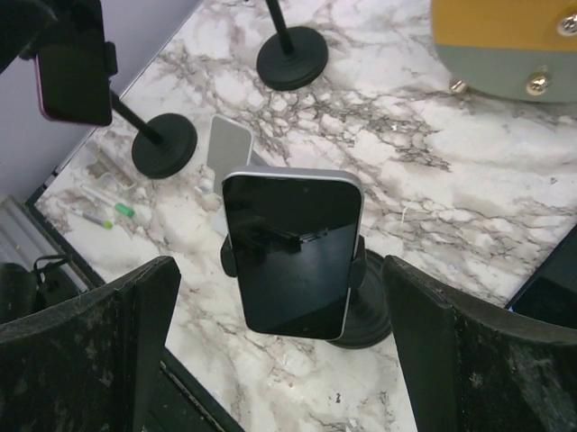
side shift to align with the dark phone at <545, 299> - Right 0.25 meters.
